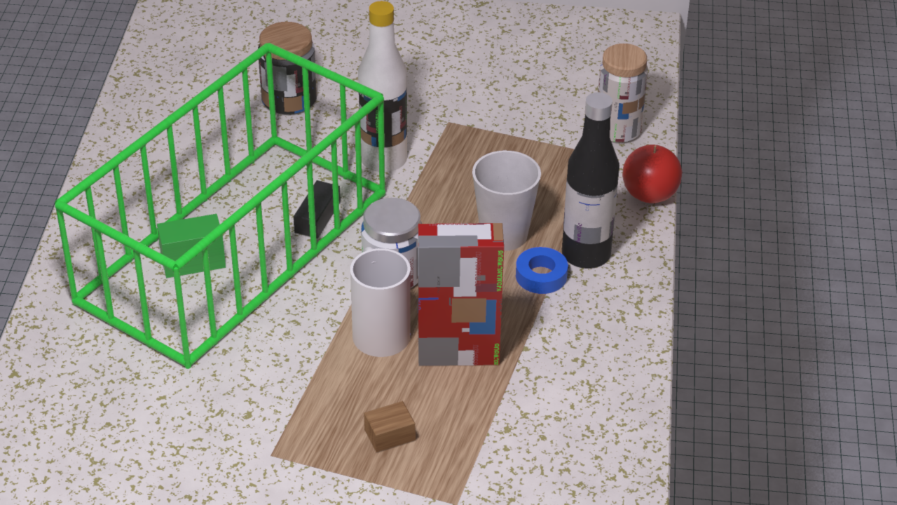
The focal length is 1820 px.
Query: What is the longest measurement of the mug at 380,301?
Result: ~0.12 metres
Query: will need to grip the mug at 380,301, how wide is it
Result: ~0.07 metres
Query: More than 0.1 metres wide: is that true of the block at 389,426? True or false?
Result: false
Query: Please check if the roll of tape at 541,280's width goes beyond 0.04 metres. True or false?
Result: true
Query: Now find how far the mug at 380,301 is from the roll of tape at 541,280.
Result: ~0.23 metres
